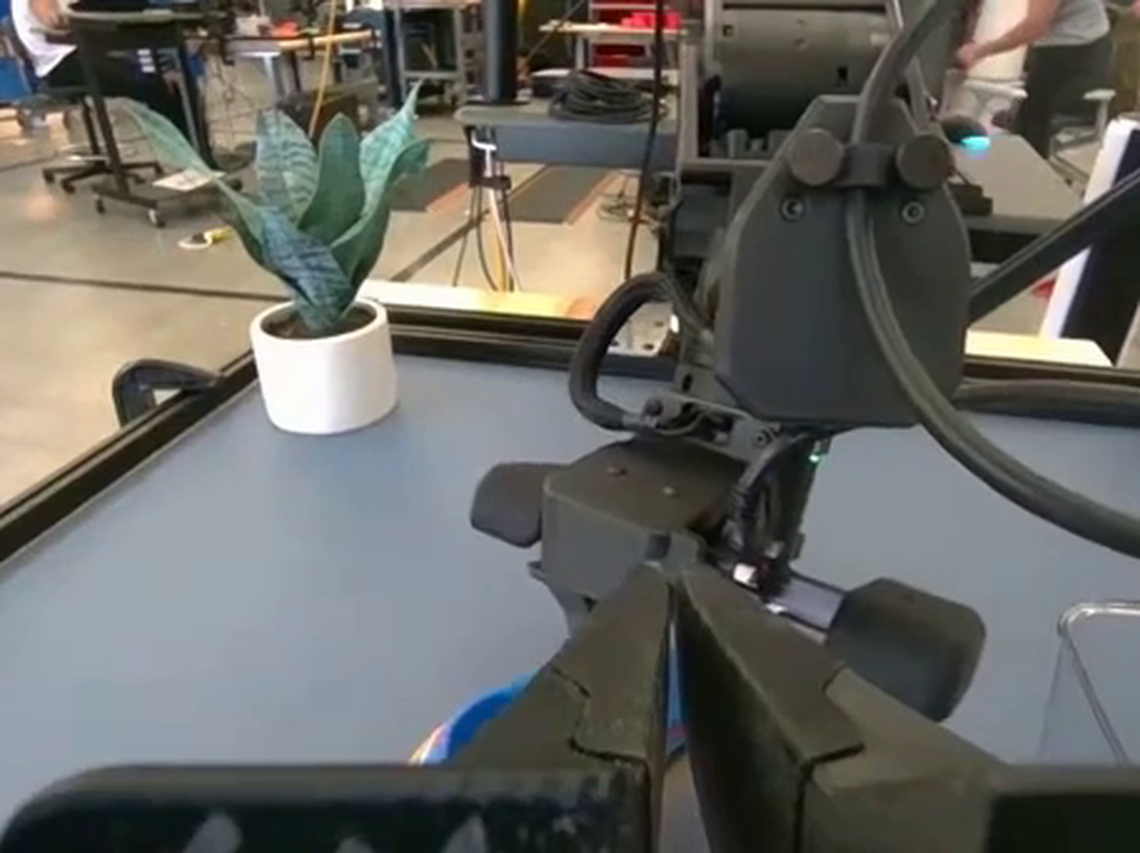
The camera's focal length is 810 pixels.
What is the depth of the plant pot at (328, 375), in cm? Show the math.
Real size: about 9.7 cm
Edges: (257, 372), (392, 363)
Size in pixels = sqrt((392 - 257)^2 + (372 - 363)^2) = 135 px
Depth = focal length * real size / size in pixels = 810 * 9.7 / 135 = 58.2 cm
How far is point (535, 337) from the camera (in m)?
0.740
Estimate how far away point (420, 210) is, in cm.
400.4
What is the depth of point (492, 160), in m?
1.128
